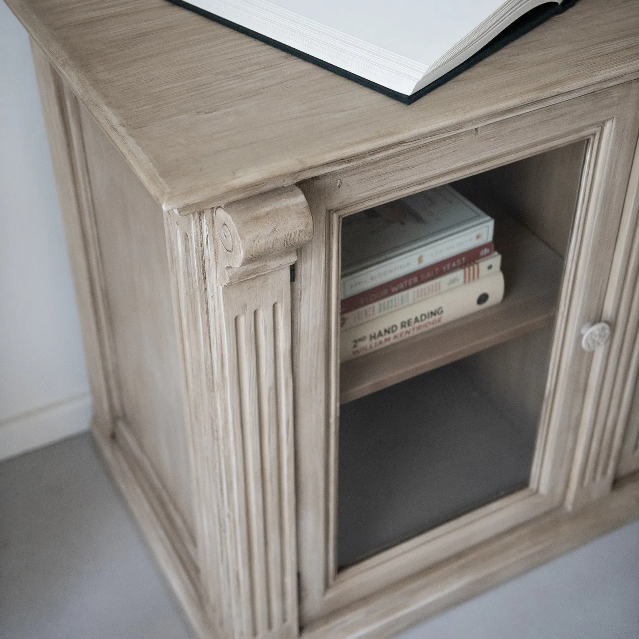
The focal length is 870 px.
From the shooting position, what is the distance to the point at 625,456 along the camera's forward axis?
104cm

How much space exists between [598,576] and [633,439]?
6.5 inches

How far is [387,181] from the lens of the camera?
2.11ft

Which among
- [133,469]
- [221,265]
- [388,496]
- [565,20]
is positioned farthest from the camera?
[133,469]

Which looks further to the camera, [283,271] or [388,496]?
[388,496]

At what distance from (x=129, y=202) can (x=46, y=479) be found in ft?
1.72

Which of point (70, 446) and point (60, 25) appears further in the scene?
point (70, 446)

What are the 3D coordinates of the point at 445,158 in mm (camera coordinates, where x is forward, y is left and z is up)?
(658, -96, 122)

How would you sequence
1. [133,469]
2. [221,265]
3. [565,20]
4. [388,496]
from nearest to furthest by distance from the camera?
[221,265] < [565,20] < [388,496] < [133,469]

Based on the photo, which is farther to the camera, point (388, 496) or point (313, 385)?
point (388, 496)

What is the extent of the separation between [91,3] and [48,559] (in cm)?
64

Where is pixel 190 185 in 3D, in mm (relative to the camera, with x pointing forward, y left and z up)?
(534, 79, 82)

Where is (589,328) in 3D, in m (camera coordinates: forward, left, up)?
(0.85, -0.26, -0.01)

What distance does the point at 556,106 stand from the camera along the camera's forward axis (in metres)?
0.68

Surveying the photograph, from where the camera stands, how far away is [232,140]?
58 centimetres

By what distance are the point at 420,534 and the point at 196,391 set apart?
0.35 meters

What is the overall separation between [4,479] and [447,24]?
831 mm

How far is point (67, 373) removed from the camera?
45.8 inches

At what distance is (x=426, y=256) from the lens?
30.9 inches

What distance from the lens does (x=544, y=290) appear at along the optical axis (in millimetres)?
829

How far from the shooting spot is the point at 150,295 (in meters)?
0.79

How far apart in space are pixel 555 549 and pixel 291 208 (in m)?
0.64

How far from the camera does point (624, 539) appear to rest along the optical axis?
1.06 metres
